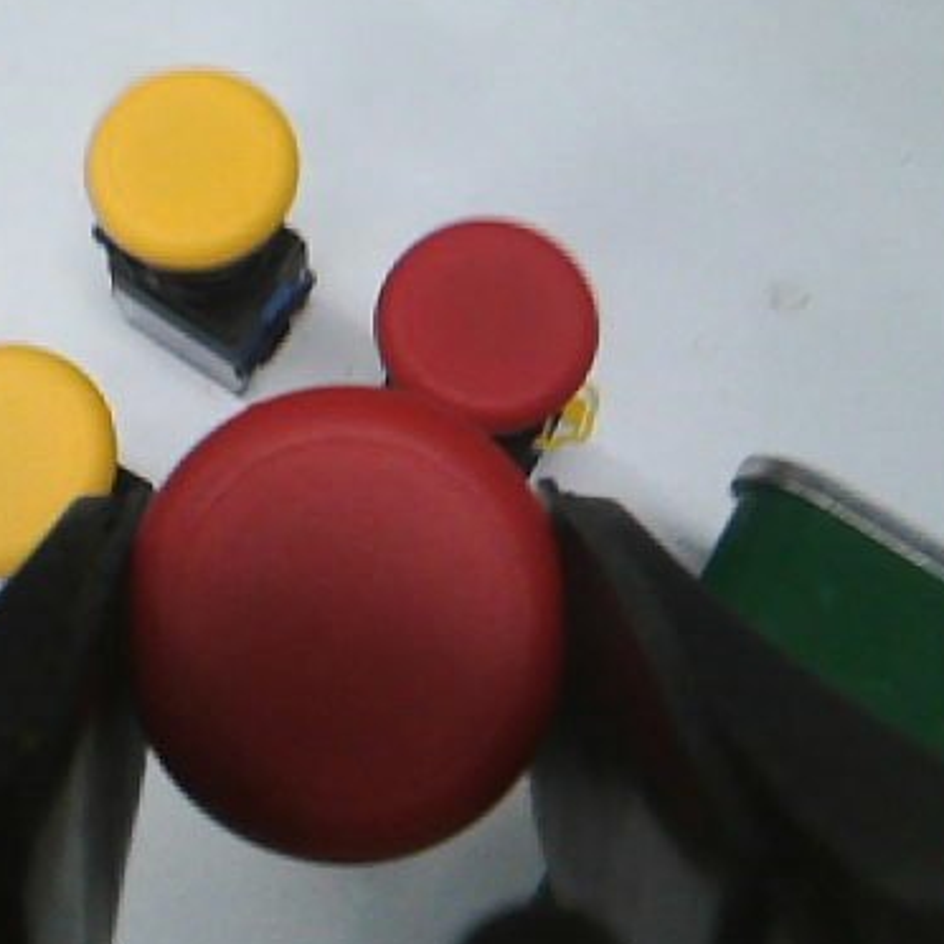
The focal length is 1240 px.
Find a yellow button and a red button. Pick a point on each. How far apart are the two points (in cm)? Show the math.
Yellow button: pixel (3, 437), depth ≈ 20.5 cm
Red button: pixel (346, 628), depth ≈ 10.4 cm
Offset across the image ≈ 5.6 cm
Depth offset = 20.5 − 10.4 = 10.1 cm
Total distance = √(offset across the image² + depth offset²) = √(5.6² + 10.1²) = 11.5 cm
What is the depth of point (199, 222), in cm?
21.9
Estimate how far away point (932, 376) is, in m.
0.29
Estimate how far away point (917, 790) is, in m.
0.07
